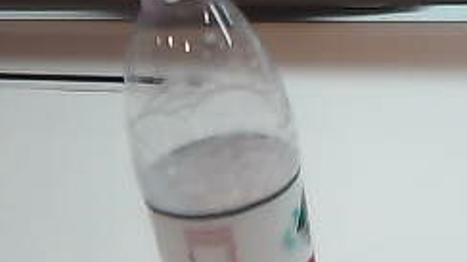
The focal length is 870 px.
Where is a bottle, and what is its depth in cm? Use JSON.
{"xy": [228, 197], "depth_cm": 32.1}
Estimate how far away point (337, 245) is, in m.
0.513
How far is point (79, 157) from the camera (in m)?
0.644
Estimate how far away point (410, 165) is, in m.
0.583
